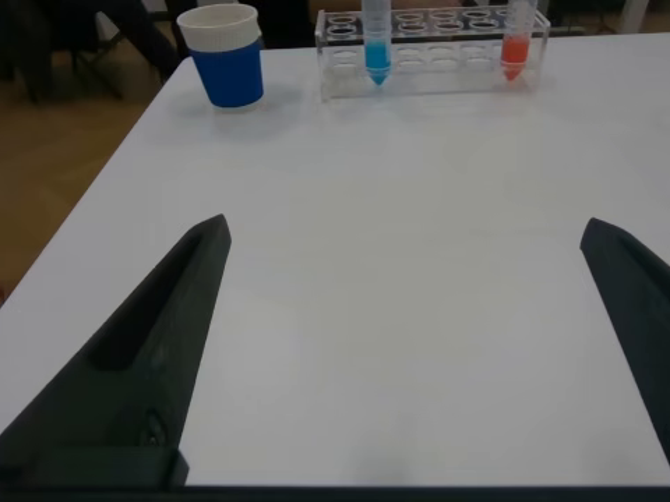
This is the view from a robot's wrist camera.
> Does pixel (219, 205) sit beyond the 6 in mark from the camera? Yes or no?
Yes.
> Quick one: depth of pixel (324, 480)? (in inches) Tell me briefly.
In camera coordinates, pixel (324, 480) has a depth of 8.2 in.
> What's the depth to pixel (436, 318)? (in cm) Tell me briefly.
Looking through the camera, pixel (436, 318) is about 26.9 cm away.
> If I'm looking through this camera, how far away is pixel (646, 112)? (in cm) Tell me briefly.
From the lens, pixel (646, 112) is about 43.3 cm away.
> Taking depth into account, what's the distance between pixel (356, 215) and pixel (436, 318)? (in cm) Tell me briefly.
The estimated distance from pixel (436, 318) to pixel (356, 215) is 11.2 cm.
